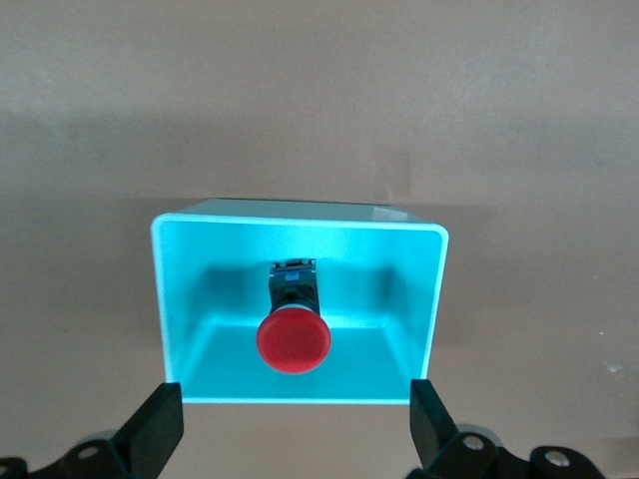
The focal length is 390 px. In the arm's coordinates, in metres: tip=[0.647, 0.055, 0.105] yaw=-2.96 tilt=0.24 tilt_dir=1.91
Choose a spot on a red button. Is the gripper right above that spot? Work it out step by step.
Red button: pixel (294, 338)
Spot straight below the gripper: (299, 346)
Offset right in the image: about -0.003 m
Offset up in the image: about 0.005 m
Image right, in the arm's axes = (cos(yaw), sin(yaw)) = (cos(-2.96), sin(-2.96)) = (-0.984, -0.181)
Image up, in the arm's axes = (-sin(yaw), cos(yaw)) = (0.181, -0.984)
Move = offset right * image right + offset up * image up = -0.003 * (-0.984, -0.181) + 0.005 * (0.181, -0.984) = (0.004, -0.004) m
New position = tip + move = (0.647, 0.055) + (0.004, -0.004) = (0.651, 0.051) m
Length of the move = sqrt(0.004^2 + (-0.004)^2) = 0.006 m
Lined up (within 0.02 m)? 0.006 < 0.02, so yes
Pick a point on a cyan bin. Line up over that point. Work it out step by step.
Cyan bin: pixel (300, 235)
Spot straight below the gripper: (299, 346)
Offset right in the image: about 0.000 m
Offset up in the image: about 0.035 m
Image right, in the arm's axes = (cos(yaw), sin(yaw)) = (cos(-2.96), sin(-2.96)) = (-0.984, -0.181)
Image up, in the arm's axes = (-sin(yaw), cos(yaw)) = (0.181, -0.984)
Move = offset right * image right + offset up * image up = 0.000 * (-0.984, -0.181) + 0.035 * (0.181, -0.984) = (0.006, -0.034) m
New position = tip + move = (0.647, 0.055) + (0.006, -0.034) = (0.653, 0.021) m
Length of the move = sqrt(0.006^2 + (-0.034)^2) = 0.035 m
Lined up before moving (within 0.02 m)? 0.035 >= 0.02, so no
